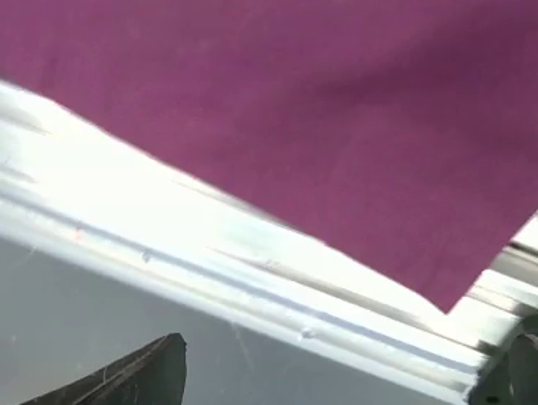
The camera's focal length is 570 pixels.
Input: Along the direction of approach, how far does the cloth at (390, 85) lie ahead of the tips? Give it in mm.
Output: 88 mm.
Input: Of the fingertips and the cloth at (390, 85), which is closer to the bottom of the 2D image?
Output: The fingertips.
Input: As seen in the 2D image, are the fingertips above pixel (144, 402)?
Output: Yes.
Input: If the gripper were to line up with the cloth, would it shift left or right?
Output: Right.
